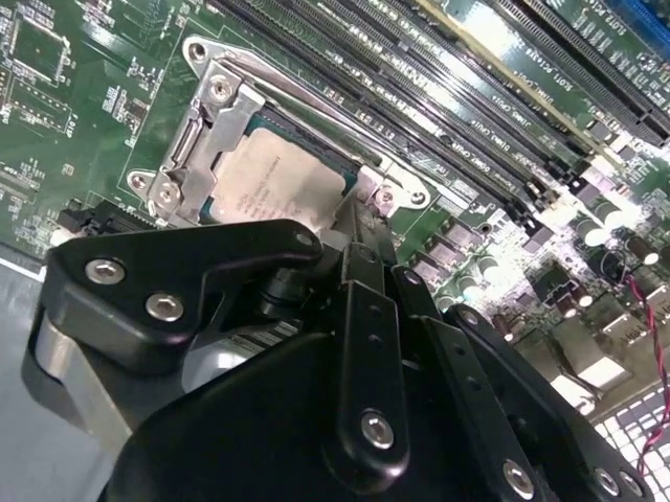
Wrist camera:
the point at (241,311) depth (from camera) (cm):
11
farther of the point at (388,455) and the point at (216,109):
point at (216,109)
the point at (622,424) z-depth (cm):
17
